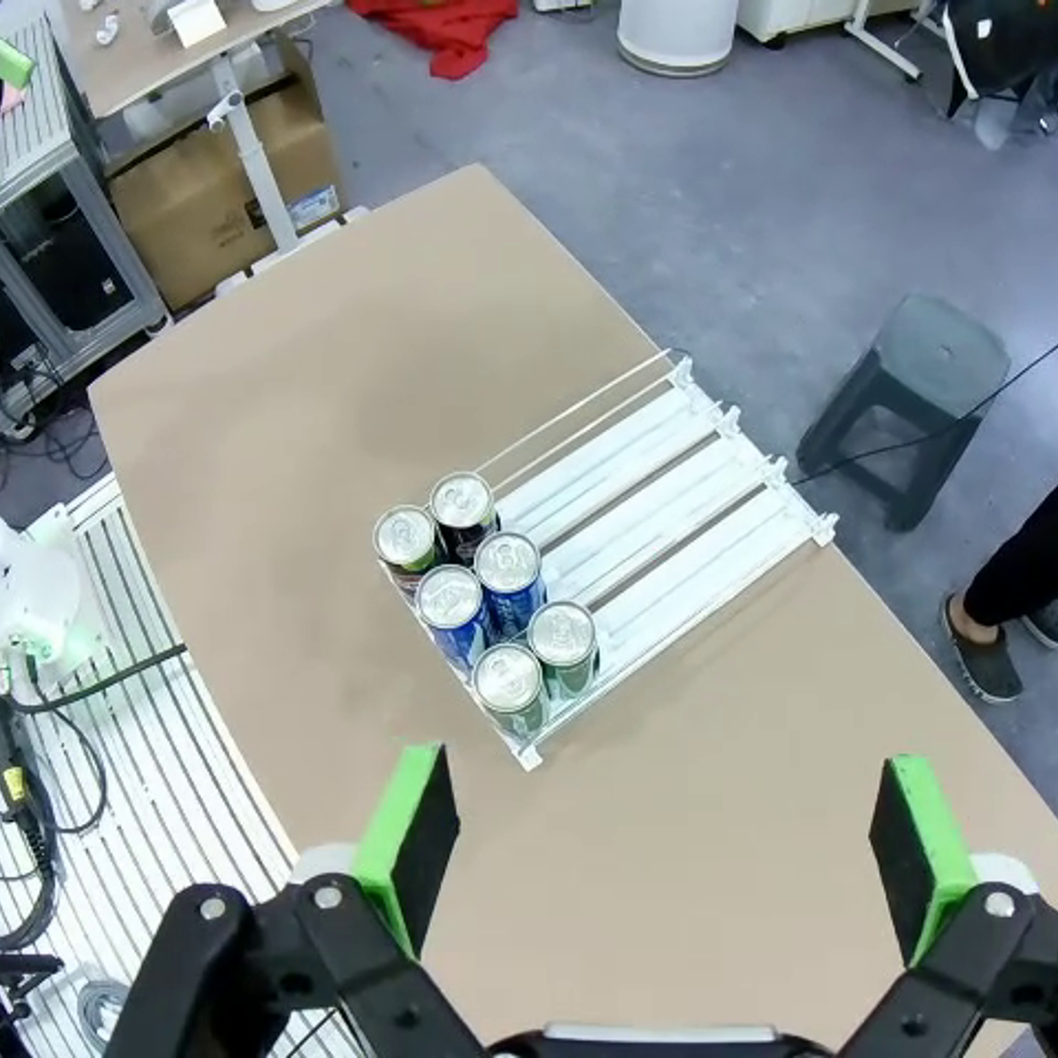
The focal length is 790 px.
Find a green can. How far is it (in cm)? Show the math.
Location: (508, 682)
Endpoints: (487, 712), (538, 670)
Size in pixels = √((538 − 487)² + (712 − 670)²) = 66 px
Real size ≈ 4.9 cm
Distance = focal length × real size ÷ size in pixels = 790 × 4.9 ÷ 66 = 58.7 cm
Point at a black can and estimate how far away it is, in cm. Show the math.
Location: (463, 501)
Endpoints: (439, 528), (495, 507)
Size in pixels = √((495 − 439)² + (528 − 507)²) = 60 px
Real size ≈ 4.9 cm
Distance = focal length × real size ÷ size in pixels = 790 × 4.9 ÷ 60 = 64.5 cm
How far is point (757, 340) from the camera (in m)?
1.976
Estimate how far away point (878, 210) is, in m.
2.201
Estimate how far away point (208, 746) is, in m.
0.782
